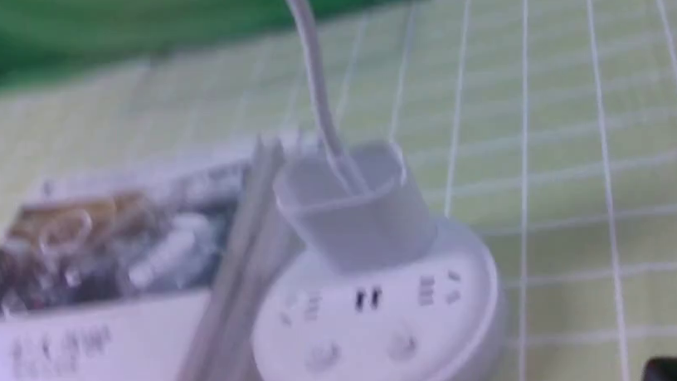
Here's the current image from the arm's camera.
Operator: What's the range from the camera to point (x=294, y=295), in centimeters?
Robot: About 40.5 centimeters from the camera.
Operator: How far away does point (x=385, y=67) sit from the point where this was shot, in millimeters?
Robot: I'd say 594 millimeters.
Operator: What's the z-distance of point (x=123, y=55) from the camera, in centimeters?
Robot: I'd estimate 78.8 centimeters.
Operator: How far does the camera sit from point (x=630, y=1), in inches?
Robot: 20.8 inches from the camera.
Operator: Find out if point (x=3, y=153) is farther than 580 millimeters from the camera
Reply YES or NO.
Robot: YES
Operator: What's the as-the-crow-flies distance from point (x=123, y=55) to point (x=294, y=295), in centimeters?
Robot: Best guess: 46.8 centimeters.
